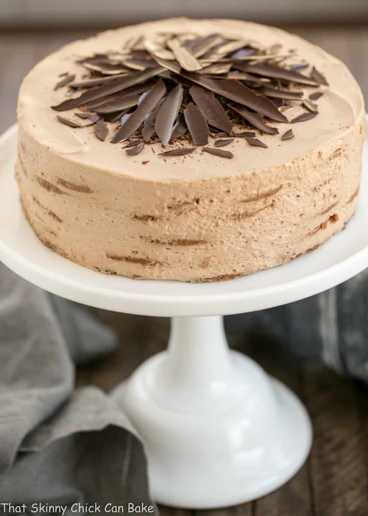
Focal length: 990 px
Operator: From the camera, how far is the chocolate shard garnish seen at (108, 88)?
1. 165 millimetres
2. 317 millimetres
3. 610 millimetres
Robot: 3. 610 millimetres
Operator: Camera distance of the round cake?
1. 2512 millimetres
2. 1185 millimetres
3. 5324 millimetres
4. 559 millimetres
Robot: 4. 559 millimetres
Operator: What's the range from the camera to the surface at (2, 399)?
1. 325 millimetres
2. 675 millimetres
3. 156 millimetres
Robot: 2. 675 millimetres
